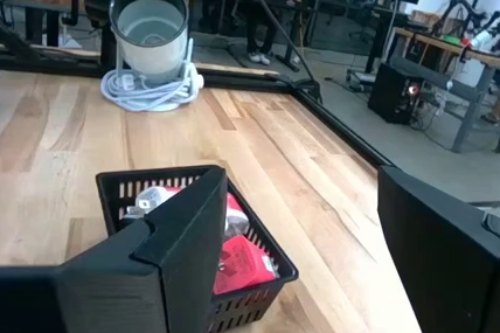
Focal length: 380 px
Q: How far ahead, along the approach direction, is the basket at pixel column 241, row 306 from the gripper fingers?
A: Estimated 9.9 centimetres.
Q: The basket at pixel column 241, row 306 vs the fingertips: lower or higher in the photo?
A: The basket at pixel column 241, row 306 is lower in the photo.
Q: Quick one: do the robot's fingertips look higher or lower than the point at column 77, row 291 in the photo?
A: The robot's fingertips are higher in the photo.
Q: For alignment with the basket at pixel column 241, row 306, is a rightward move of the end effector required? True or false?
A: false
